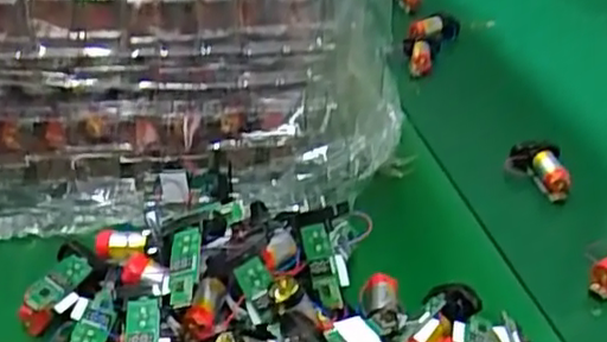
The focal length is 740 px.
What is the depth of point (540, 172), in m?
0.50
